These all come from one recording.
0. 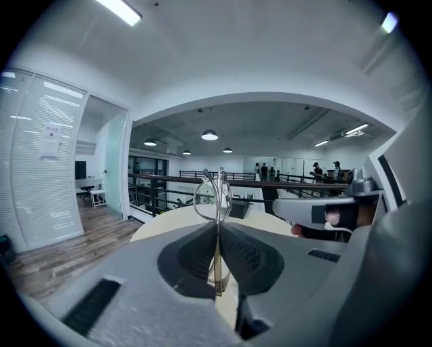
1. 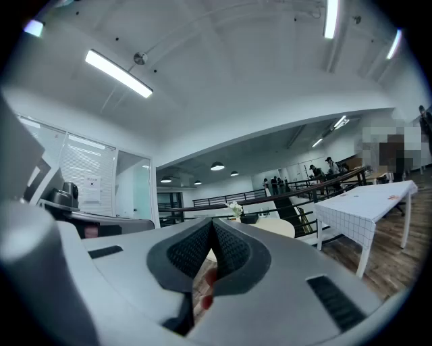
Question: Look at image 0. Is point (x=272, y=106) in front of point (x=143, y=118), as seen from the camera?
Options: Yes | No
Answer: No

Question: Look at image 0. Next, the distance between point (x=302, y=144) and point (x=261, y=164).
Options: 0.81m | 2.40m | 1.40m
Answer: 2.40m

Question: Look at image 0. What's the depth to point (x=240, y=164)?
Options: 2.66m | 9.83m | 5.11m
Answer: 5.11m

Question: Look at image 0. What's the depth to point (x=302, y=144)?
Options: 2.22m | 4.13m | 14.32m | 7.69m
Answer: 4.13m

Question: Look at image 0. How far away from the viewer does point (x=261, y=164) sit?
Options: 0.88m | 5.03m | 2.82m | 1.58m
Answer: 5.03m

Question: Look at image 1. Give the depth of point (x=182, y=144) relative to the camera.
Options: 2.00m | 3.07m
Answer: 2.00m

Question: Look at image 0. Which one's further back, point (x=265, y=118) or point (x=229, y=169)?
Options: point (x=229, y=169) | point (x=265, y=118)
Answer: point (x=229, y=169)

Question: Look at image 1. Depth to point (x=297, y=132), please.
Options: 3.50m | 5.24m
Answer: 3.50m

